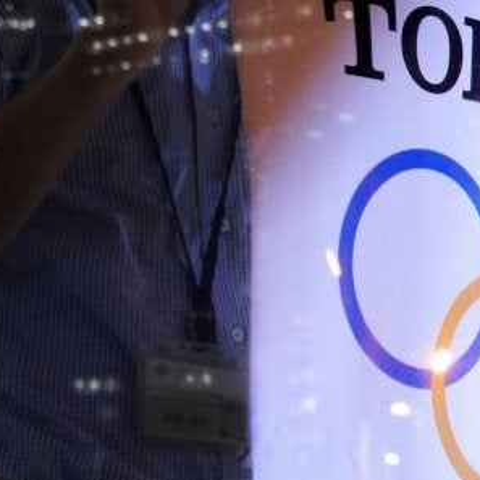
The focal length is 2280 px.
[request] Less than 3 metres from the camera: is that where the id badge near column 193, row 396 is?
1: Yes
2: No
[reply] 1
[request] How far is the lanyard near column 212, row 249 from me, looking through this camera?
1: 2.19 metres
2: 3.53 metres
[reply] 1
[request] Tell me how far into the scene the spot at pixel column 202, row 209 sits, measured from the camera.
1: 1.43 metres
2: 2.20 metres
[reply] 2
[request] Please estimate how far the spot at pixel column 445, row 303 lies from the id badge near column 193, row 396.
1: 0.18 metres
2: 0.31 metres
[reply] 2
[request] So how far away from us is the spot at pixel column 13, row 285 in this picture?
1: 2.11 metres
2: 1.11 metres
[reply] 1
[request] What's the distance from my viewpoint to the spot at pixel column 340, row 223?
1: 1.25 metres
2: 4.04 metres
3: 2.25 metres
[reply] 3
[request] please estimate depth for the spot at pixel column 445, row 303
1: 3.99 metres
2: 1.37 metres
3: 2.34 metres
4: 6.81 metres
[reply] 3
